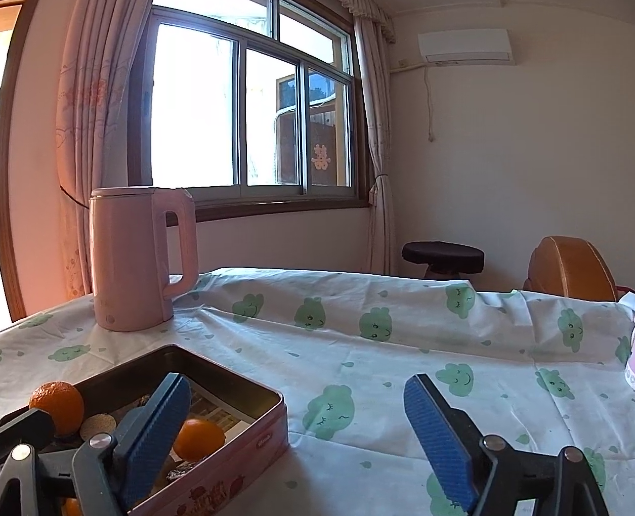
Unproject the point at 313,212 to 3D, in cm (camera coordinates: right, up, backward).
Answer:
(-2.0, 28.4, -191.8)

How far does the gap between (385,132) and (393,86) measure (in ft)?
1.924

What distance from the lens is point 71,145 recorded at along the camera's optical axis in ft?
2.382

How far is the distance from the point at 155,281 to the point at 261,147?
4.638ft

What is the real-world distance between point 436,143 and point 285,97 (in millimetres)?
1277

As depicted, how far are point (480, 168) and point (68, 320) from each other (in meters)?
2.561

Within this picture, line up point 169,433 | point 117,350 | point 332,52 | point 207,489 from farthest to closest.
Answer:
point 332,52, point 117,350, point 207,489, point 169,433

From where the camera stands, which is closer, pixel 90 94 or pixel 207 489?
pixel 207 489

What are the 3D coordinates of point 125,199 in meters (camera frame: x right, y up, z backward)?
(-0.267, 0.090, -0.372)

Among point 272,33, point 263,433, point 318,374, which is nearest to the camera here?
point 263,433

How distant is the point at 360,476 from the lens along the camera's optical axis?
0.175m

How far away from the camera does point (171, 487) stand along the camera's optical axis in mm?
113

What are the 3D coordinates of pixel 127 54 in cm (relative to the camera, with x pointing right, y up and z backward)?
(-66.0, 77.0, -79.2)

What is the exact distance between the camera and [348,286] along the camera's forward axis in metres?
0.442

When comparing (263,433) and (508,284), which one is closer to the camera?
(263,433)

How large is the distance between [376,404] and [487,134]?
2465 millimetres

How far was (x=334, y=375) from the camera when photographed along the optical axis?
0.992 ft

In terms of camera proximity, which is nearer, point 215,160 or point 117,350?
point 117,350

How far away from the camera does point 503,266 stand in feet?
6.967

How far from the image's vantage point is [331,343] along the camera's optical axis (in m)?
0.374

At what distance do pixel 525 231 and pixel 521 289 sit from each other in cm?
44.6

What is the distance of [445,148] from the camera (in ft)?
7.456

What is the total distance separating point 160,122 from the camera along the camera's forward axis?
1.144 m
